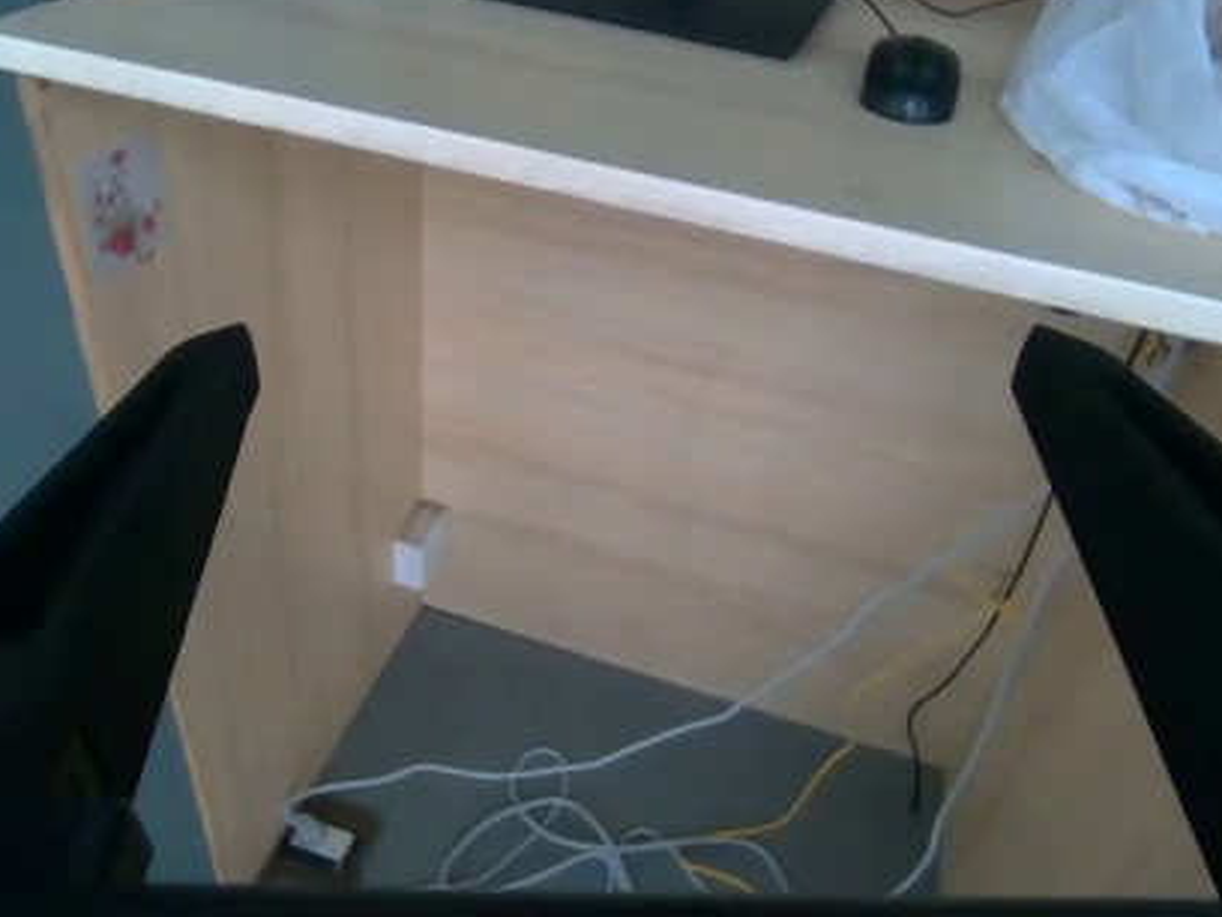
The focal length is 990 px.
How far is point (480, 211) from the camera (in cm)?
103.3
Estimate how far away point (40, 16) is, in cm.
53.3
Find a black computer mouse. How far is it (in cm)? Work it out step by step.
Pixel: (909, 91)
Endpoints: (866, 68), (956, 90)
Size in pixels = sqrt((956 - 866)**2 + (90 - 68)**2) = 93 px
True size ~ 4.9 cm
Distance from the camera = focal length * true size / size in pixels = 990 * 4.9 / 93 = 52.2 cm
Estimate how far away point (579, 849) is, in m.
1.206
